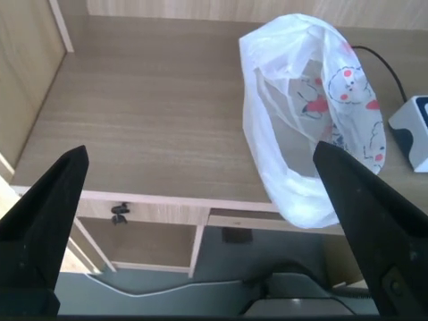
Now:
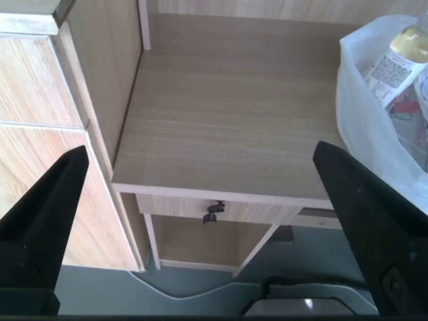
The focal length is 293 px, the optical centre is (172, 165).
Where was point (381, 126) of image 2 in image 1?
[262, 124]
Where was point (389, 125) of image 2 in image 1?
[269, 123]
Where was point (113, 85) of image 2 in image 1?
[6, 87]
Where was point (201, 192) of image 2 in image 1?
[97, 193]
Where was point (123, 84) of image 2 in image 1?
[29, 87]
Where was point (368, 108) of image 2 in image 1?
[254, 107]
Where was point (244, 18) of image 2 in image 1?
[174, 19]
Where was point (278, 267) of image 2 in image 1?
[235, 268]
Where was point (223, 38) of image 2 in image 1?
[150, 39]
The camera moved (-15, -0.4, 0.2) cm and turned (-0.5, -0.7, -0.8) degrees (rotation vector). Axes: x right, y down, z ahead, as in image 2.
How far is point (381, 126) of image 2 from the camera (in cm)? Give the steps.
Same point in image 1: (262, 124)
Lens distortion: small
Without the rotation = (262, 124) rotated by (0.5, 0.7, 0.8) degrees = (267, 123)
Shift in x = 267 - 381 = -114 px
Pixels from centre = 267 - 172 = 95 px
Depth = (focal length · move right - pixels from centre · move ahead) / shift = (293 · (-15) - 95 · 0.2) / (-114) = (-4395 - 19) / (-114) = -4414 / (-114) = 38.7 cm
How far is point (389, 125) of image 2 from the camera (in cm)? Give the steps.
Same point in image 1: (269, 123)
Lens distortion: small
Without the rotation = (269, 123) rotated by (0.5, 0.7, 0.8) degrees = (274, 122)
Shift in x = 274 - 389 = -115 px
Pixels from centre = 274 - 172 = 102 px
Depth = (focal length · move right - pixels from centre · move ahead) / shift = (293 · (-15) - 102 · 0.2) / (-115) = (-4395 - 20.4) / (-115) = -4415.4 / (-115) = 38.4 cm
